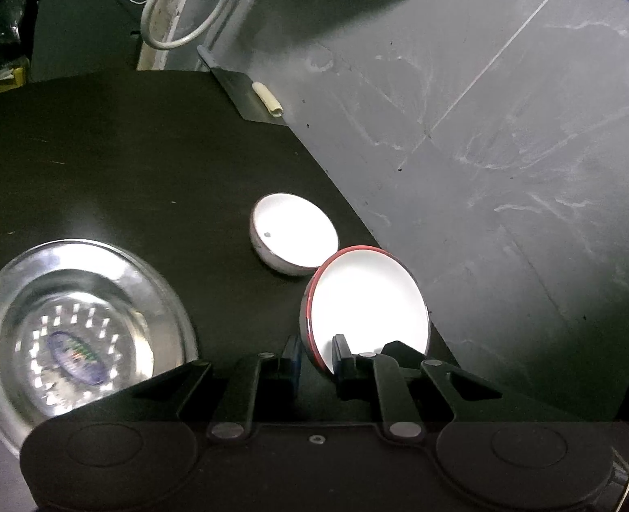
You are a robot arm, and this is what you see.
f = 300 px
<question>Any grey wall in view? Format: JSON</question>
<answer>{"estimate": true}</answer>
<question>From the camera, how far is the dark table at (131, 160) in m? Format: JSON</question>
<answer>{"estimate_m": 0.276}</answer>
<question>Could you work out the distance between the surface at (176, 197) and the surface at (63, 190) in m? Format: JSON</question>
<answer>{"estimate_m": 0.124}</answer>
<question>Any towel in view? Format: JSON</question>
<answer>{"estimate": false}</answer>
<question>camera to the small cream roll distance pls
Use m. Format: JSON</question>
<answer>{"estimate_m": 0.455}</answer>
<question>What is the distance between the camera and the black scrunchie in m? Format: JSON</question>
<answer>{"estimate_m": null}</answer>
